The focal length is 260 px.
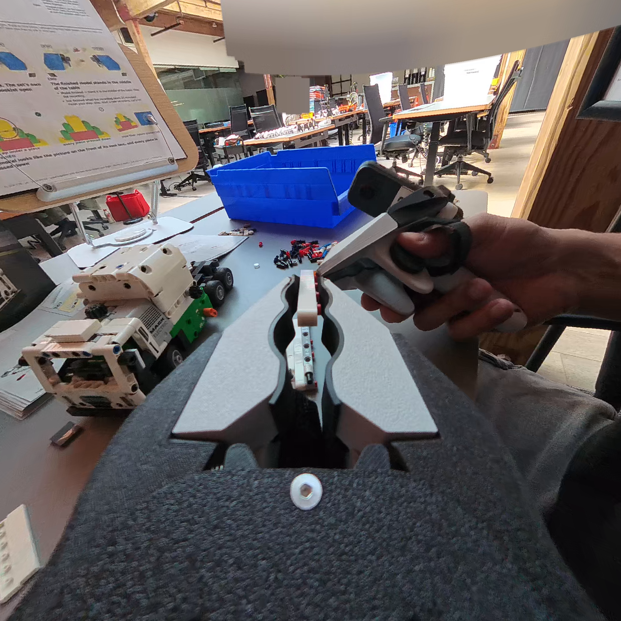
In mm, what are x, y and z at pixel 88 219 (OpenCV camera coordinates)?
(-2834, -1158, 3326)

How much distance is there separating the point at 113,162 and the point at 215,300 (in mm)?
347

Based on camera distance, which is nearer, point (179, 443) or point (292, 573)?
point (292, 573)

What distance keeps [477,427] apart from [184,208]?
82.7 cm

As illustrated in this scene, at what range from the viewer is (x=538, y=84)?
15.832 ft

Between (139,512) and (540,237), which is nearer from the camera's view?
(139,512)

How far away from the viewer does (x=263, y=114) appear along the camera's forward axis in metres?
3.796

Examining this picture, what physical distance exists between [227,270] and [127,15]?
7976mm

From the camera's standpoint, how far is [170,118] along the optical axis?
507 mm

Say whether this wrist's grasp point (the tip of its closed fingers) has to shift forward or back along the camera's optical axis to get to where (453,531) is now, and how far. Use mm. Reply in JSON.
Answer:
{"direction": "back", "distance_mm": 108}

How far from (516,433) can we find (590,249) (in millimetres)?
225

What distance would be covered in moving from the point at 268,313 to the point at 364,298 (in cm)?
12.6

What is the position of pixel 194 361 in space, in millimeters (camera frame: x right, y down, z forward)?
(-37, 16, 83)

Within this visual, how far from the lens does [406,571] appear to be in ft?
0.133

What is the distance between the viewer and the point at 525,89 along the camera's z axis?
4.983m

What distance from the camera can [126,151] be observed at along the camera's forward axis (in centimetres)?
45.3

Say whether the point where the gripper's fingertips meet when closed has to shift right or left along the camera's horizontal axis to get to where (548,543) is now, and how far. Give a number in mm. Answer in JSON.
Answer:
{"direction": "right", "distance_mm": 42}

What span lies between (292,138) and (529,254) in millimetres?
3289

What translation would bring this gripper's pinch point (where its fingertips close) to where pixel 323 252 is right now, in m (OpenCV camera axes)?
(0.020, -0.073, 0.242)

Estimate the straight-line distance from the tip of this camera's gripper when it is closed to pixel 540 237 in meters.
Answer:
0.173

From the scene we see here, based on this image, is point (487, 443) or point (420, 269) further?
point (420, 269)

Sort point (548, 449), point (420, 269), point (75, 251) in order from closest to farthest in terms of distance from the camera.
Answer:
point (420, 269), point (548, 449), point (75, 251)

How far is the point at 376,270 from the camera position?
19.9cm

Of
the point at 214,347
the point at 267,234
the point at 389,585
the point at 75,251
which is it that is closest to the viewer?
the point at 389,585

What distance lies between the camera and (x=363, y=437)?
0.068m

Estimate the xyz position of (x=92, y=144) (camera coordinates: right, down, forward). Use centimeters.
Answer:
(-35.6, -27.1, 42.5)

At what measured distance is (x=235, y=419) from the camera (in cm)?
6.6
